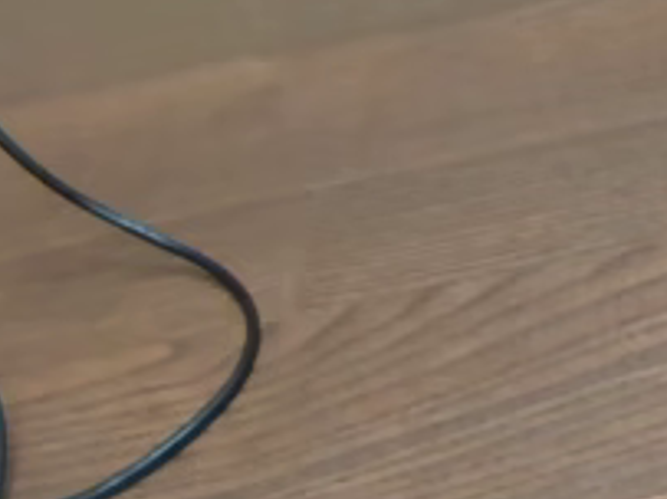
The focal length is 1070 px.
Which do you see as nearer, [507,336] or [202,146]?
[507,336]

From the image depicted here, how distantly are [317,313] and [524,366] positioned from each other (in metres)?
0.09

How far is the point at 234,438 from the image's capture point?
14.53 inches

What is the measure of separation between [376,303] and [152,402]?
0.280 ft

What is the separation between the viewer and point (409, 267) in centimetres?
42.3

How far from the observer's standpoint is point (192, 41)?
2.065 feet

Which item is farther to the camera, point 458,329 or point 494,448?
point 458,329

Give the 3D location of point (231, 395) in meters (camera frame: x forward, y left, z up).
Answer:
(0.388, 0.033, -0.049)

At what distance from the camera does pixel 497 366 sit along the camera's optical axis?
36.6 cm

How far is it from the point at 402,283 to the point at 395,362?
4.5 centimetres

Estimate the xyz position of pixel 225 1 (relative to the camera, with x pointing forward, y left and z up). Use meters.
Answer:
(0.616, 0.060, 0.142)

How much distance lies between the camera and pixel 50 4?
61.9 cm

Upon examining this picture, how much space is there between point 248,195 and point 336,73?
0.389 feet

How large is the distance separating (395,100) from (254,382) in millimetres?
204

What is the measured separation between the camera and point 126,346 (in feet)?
1.40

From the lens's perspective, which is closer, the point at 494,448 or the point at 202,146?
the point at 494,448

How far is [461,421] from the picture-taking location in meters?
0.35

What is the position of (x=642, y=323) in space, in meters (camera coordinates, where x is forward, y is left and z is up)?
(0.364, -0.107, -0.026)

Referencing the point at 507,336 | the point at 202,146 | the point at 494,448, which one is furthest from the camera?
the point at 202,146

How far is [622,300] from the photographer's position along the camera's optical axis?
376 millimetres

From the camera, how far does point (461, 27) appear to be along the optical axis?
0.60m

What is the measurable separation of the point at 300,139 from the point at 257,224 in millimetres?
72

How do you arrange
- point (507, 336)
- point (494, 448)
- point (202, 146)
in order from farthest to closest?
1. point (202, 146)
2. point (507, 336)
3. point (494, 448)
